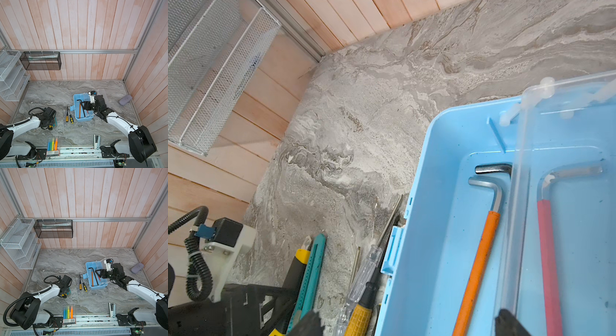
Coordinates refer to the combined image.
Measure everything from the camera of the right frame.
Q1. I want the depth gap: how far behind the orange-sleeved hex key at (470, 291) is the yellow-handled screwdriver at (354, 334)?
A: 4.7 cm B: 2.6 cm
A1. A

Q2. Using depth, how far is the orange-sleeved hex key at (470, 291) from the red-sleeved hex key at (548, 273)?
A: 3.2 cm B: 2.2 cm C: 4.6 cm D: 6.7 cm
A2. D

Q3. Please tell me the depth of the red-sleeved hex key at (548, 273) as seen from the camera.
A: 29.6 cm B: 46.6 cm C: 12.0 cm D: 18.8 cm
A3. D

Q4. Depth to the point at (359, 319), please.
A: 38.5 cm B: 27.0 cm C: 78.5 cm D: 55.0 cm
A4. B

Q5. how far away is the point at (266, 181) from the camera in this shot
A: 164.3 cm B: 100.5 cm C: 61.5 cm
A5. C

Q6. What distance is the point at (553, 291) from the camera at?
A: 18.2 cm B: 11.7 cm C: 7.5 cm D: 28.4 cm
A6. A

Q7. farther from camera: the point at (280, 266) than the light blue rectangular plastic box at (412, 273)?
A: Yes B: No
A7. A

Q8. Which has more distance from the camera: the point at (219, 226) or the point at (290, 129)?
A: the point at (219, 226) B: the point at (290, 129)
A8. B

